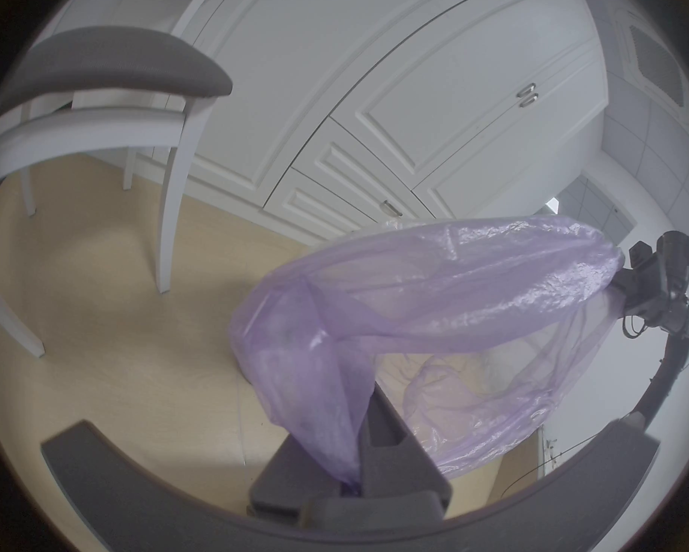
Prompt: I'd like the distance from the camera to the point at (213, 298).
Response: 43.2 centimetres.

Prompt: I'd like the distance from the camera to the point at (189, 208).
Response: 49.9 centimetres.

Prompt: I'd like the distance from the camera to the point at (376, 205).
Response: 69.7 centimetres.

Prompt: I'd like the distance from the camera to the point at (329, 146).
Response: 49.2 centimetres.

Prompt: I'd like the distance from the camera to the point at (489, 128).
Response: 46.8 centimetres.

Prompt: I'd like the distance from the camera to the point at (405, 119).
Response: 45.1 centimetres.

